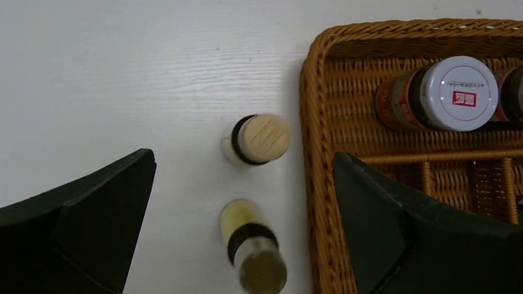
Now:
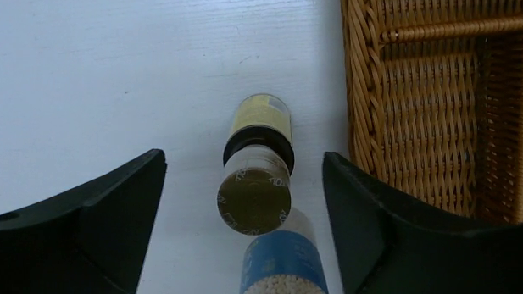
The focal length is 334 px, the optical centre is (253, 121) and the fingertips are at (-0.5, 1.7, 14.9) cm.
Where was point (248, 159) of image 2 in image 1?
[258, 244]
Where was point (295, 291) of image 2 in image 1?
out of view
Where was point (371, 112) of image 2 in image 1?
[328, 215]
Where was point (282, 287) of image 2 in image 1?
out of view
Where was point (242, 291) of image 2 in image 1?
out of view
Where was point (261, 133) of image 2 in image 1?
[257, 228]
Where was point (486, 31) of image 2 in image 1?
[398, 162]
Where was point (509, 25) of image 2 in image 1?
[411, 159]
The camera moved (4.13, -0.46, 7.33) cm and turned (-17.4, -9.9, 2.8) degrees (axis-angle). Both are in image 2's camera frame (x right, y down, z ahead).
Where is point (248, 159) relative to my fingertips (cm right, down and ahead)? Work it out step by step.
Same point in image 1: (258, 244)
Lens distortion: small
Without the rotation = (258, 244) rotated by (17.4, 9.9, -2.8) degrees = (318, 137)
Parallax in x = 318 − 248 = 70 px
Pixels from centre = 318 − 253 = 65 px
Depth = (focal length × move right − pixels from centre × move ahead) ÷ parallax = (334 × 4.13 − 65 × 7.33) ÷ 70 = (1379.42 − 476.45) ÷ 70 = 902.97 ÷ 70 = 12.9 cm
Right of the camera = (x − centre x) × depth ÷ focal length = (248 − 253) × 12.9 ÷ 334 = -0.2 cm
Down from the camera = (y − centre y) × depth ÷ focal length = (159 − 121) × 12.9 ÷ 334 = 1.5 cm
Offset = (right, down, depth) − fingertips = (-0.2, 1.5, 12.9) − (-0.5, 1.7, 14.9) = (0.3, -0.2, -2.0) cm
If I closed now, would that point be between the fingertips? maybe
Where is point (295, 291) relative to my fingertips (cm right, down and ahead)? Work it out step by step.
Same point in image 1: out of view, so can't triangulate
Depth ≈ 18.7 cm
Right of the camera ≈ 2.4 cm
Down from the camera ≈ 9.7 cm
Offset = (right, down, depth) − fingertips = (2.4, 9.7, 18.7) − (-0.5, 1.7, 14.9) = (2.9, 8.0, 3.8) cm
If I closed now, would that point be between the fingertips? no
